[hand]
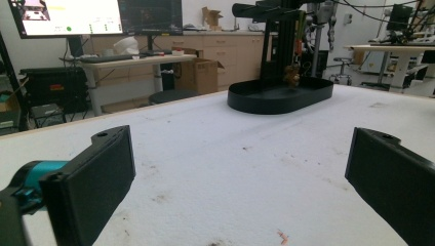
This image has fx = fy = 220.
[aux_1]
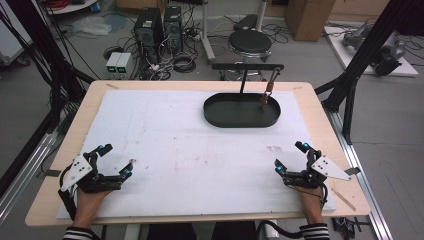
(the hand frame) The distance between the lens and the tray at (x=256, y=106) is 40.9cm.
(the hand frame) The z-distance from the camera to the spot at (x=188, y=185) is 22.0cm.
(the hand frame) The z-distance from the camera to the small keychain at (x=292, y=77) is 61.3cm.
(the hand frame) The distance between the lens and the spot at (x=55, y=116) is 143.6cm.
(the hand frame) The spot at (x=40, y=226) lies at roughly 17.3cm from the camera.
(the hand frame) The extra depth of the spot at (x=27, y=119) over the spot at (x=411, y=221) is 141.0cm.
